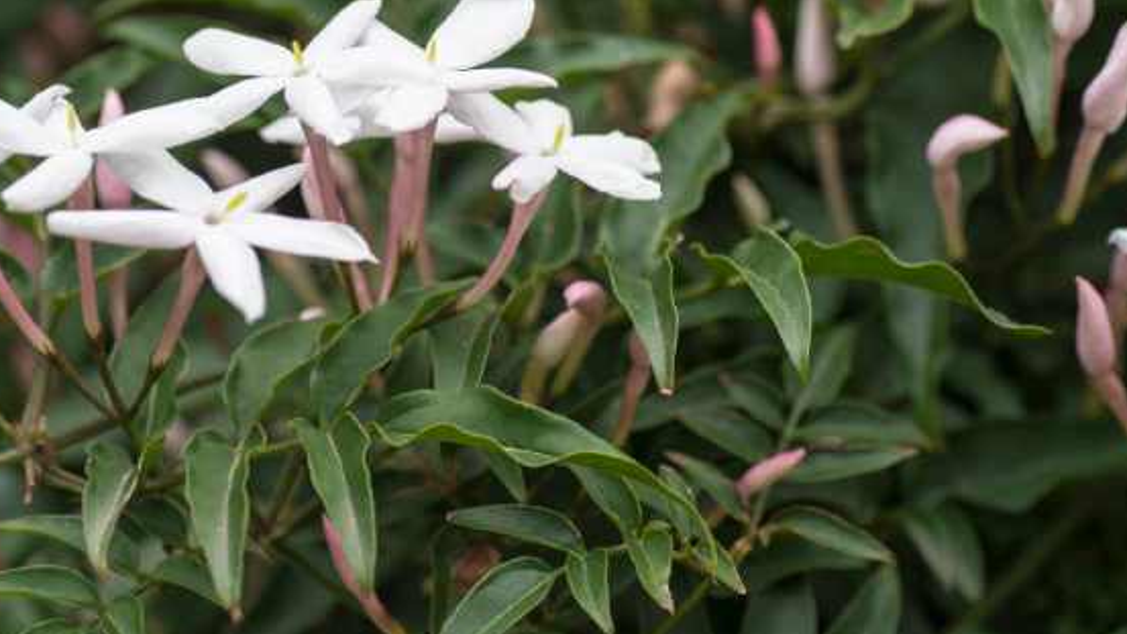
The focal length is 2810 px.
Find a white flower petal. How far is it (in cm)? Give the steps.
Location: (127, 227)
Edges: (47, 221), (202, 231)
Size in the image = sqrt((202 - 47)**2 + (231 - 221)**2) = 155 px
Real size ~ 1.4 cm
Distance from the camera = focal length * real size / size in the image = 2810 * 1.4 / 155 = 25.4 cm
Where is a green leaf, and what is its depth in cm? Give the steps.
Location: (897, 274)
Edges: (793, 239), (1048, 331)
Size in the image = sqrt((1048 - 793)**2 + (331 - 239)**2) = 271 px
Real size ~ 2.8 cm
Distance from the camera = focal length * real size / size in the image = 2810 * 2.8 / 271 = 29.0 cm
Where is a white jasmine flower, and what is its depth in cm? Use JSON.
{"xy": [82, 141], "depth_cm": 27.0}
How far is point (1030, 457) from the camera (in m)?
0.32
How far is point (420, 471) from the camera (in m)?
0.29
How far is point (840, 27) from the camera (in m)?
0.34
